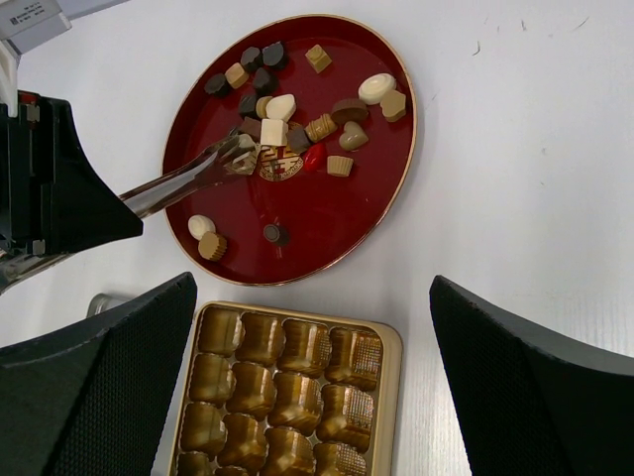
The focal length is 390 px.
**For this image, determine the depth of the chocolate seen at (280, 106). No need to be exact.**
about 16 in

**Say the depth of point (314, 173). No need to be exact.**
about 16 in

**How much farther away does point (220, 296) sit than point (411, 264)? No need to be exact.**
about 3 in

**is the round red plate seen at (327, 213) closer than 8 in to the camera**
no

**What's nearer the camera in this picture, point (180, 114) or point (84, 341)?**
point (84, 341)

